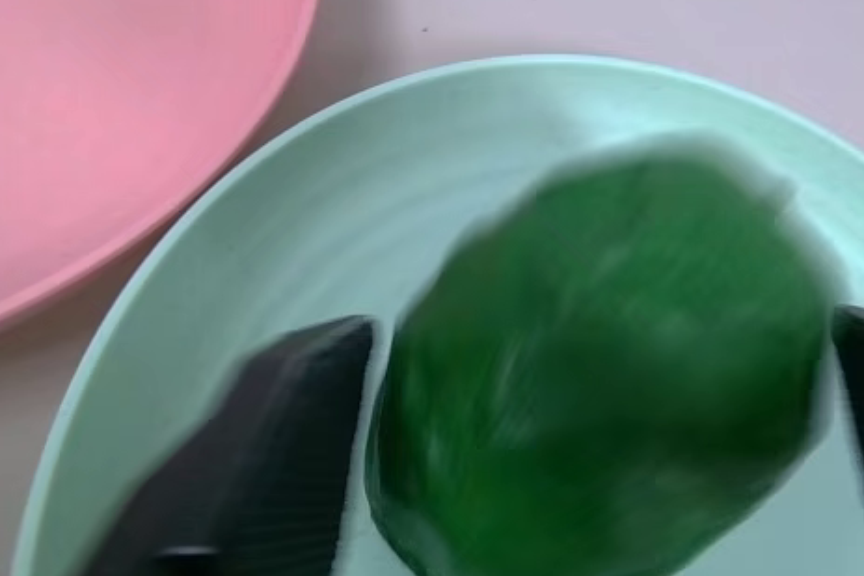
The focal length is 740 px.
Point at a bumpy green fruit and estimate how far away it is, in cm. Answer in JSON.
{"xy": [602, 377], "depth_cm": 8.0}
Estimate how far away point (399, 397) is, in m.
0.090
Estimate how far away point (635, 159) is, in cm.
9.5
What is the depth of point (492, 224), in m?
0.096
